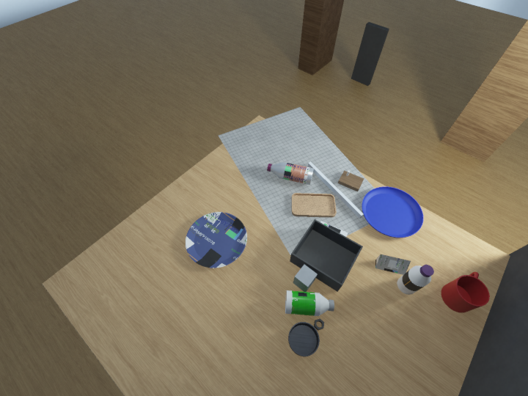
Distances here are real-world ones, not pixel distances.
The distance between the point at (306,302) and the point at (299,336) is 94 millimetres.
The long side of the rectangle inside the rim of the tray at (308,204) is 147 millimetres.
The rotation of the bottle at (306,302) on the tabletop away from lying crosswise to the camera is 4°.
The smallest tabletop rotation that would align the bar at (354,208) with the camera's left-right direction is 56°.
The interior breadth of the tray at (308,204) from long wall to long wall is 85 millimetres.
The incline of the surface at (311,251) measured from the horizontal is 0°.
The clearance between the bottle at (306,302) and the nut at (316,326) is 8 millimetres.
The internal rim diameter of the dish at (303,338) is 77 millimetres.
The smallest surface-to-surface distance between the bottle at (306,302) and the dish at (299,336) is 18 millimetres.
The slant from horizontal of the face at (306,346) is 0°.
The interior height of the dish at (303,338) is 23 millimetres.
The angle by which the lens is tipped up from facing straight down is 34°.
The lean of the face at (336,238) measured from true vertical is 2°.
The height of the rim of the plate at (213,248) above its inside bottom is 14 millimetres.
